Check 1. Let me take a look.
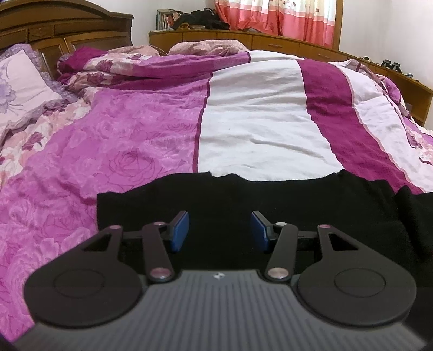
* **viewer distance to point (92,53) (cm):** 71.3
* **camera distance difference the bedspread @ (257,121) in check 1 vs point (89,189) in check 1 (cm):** 21.4
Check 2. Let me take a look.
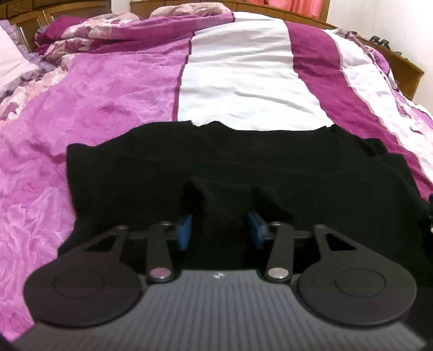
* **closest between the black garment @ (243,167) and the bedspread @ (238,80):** black garment
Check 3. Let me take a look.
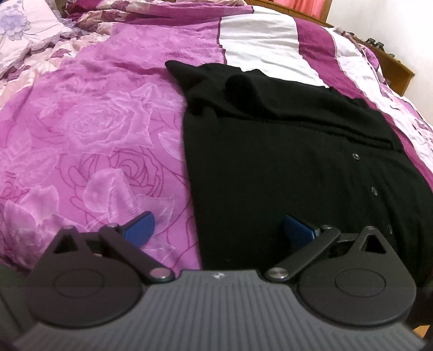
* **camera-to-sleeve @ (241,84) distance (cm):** 24.2
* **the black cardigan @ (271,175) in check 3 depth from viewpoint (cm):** 16.9
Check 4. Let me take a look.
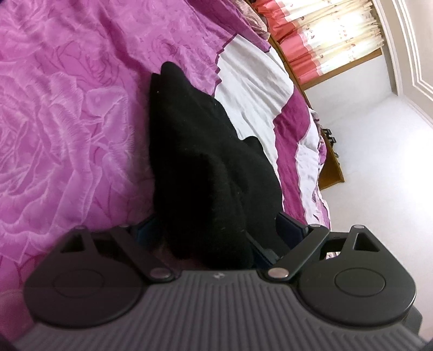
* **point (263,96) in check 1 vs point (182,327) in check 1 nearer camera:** point (182,327) in check 1
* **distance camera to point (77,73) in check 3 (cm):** 25.9
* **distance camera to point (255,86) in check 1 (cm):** 55.9
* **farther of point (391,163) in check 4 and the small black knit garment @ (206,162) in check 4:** point (391,163) in check 4
